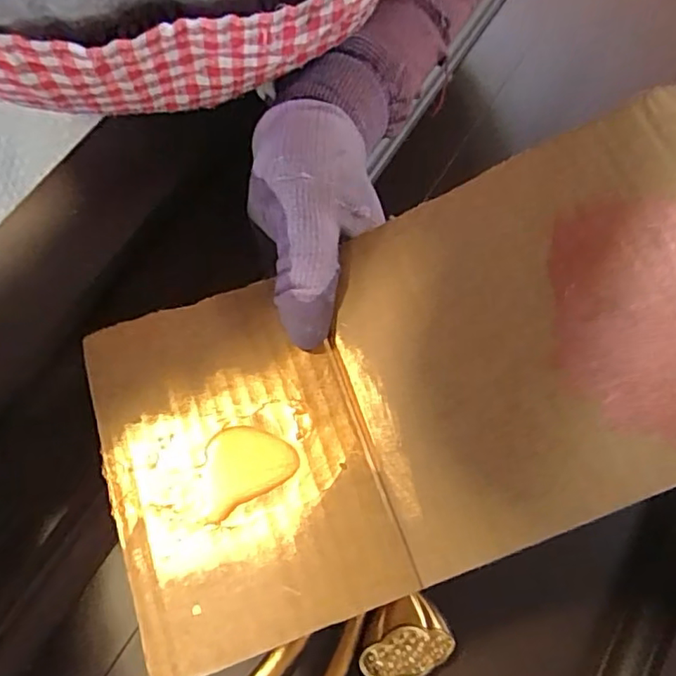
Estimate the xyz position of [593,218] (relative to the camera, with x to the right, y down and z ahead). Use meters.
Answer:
(0.108, -0.049, 0.232)

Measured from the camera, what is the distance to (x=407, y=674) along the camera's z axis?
10.08 inches

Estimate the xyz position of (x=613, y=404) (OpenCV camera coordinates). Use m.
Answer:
(0.109, 0.027, 0.210)

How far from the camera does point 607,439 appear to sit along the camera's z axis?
8.08 inches

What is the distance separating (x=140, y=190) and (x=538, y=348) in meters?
0.263

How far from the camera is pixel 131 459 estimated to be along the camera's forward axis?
0.796 ft

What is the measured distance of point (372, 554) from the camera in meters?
0.215

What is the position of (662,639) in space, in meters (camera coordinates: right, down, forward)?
(0.154, 0.144, 0.239)

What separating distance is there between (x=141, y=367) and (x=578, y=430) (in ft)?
0.629

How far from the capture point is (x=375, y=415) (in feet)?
0.775

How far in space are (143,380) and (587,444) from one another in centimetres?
19.2

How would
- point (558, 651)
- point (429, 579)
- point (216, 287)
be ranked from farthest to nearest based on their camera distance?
point (216, 287) → point (558, 651) → point (429, 579)

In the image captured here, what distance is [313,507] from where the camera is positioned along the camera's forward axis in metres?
0.223

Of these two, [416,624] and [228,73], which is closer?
[416,624]

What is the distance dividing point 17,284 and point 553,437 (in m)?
0.311

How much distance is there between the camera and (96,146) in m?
0.379

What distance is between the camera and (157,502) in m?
0.231

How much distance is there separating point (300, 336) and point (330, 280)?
29 mm

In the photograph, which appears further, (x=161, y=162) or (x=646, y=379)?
(x=161, y=162)

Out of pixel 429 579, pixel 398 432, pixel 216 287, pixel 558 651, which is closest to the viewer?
pixel 429 579

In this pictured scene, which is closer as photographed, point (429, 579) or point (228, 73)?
point (429, 579)

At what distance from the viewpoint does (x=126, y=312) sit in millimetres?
349

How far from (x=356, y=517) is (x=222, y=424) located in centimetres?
7.0
